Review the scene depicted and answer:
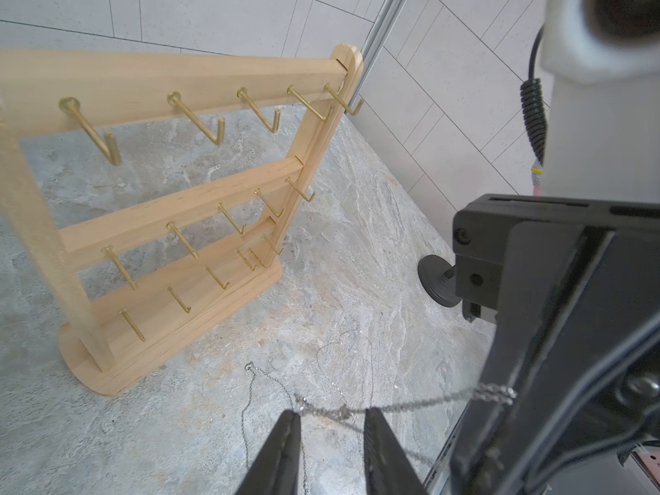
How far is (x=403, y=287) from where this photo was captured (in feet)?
1.712

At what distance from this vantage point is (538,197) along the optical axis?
0.112 metres

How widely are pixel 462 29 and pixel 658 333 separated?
706 mm

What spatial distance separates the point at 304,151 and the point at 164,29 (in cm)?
37.3

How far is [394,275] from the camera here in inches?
20.72

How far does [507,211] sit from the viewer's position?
0.109 m

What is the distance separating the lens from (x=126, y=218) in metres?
0.173

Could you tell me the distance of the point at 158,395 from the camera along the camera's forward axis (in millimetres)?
274

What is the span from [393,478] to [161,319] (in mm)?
310

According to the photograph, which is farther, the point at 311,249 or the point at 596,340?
the point at 311,249

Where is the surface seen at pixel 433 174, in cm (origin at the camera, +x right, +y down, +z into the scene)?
(26.3, -17.1, 70.3)

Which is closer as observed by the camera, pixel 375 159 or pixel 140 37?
pixel 140 37

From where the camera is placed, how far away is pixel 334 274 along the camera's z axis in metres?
0.462

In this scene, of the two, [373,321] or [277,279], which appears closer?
[277,279]

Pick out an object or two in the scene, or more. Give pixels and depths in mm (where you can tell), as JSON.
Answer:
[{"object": "thin silver chain necklace", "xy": [419, 403]}, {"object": "grey stone tabletop", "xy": [335, 257], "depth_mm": 483}]

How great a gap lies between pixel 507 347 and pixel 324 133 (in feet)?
0.730

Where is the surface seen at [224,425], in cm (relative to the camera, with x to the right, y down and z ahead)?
(-11.0, 17.5, 28.5)

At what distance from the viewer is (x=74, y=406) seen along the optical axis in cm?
24.4
